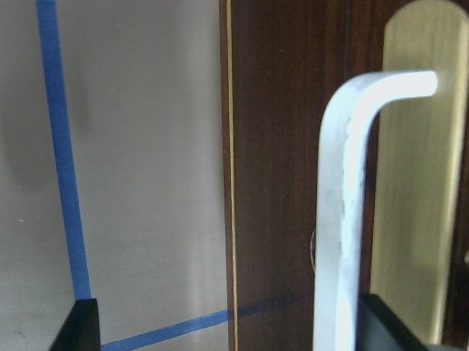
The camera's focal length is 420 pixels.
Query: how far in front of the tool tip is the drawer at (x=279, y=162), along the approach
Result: 2.5 inches
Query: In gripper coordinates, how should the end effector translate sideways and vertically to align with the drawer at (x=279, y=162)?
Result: Right 1.3 inches and up 1.9 inches
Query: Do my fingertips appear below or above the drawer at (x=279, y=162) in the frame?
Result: Below
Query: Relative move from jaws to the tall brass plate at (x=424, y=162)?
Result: Right 2.3 inches, up 2.3 inches and back 1.0 inches
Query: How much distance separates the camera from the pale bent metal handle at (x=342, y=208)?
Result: 5.1 inches
